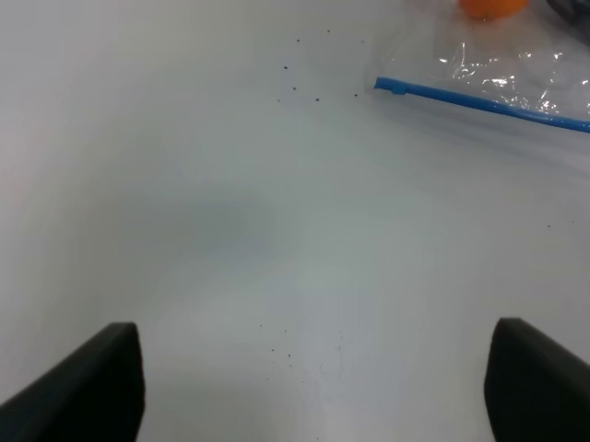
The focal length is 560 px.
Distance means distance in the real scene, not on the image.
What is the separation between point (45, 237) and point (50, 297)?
4.9 cm

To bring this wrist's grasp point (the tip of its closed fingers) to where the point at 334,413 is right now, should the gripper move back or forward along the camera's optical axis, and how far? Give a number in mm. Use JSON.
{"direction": "forward", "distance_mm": 224}

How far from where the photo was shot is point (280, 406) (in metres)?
0.349

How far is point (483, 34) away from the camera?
0.529 metres

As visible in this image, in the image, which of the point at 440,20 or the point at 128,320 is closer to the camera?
the point at 128,320

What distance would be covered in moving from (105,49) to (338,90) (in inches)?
8.27

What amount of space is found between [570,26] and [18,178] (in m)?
0.508

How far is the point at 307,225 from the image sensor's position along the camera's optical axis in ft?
1.365

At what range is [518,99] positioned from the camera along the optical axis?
48.9 centimetres

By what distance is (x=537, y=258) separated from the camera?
1.345 ft

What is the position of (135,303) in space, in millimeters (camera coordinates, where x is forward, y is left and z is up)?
(379, 111, -53)

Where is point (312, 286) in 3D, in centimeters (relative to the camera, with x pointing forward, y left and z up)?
(39.1, -0.8, -4.4)

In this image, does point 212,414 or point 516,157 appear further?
point 516,157

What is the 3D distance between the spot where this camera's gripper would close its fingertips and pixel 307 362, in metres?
0.247

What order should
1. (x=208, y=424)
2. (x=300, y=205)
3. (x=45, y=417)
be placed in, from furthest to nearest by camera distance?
(x=300, y=205) → (x=208, y=424) → (x=45, y=417)

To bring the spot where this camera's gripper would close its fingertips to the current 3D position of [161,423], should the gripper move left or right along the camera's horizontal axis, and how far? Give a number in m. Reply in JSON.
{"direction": "left", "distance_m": 0.087}

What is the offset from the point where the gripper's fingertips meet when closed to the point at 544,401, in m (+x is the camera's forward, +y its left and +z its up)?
(-0.025, -0.039, -0.001)

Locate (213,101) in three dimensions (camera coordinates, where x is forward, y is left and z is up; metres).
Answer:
(0.474, 0.073, 0.104)

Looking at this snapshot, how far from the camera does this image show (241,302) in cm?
38.3

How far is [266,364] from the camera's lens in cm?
36.2

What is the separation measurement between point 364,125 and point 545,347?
37.8 centimetres

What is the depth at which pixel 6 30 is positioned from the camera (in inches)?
19.92

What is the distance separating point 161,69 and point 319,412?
318mm

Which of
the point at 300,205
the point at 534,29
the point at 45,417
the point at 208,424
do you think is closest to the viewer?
the point at 45,417

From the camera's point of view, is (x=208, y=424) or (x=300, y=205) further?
(x=300, y=205)

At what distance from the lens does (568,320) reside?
386 millimetres

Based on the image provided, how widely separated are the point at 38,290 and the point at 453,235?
0.968 feet
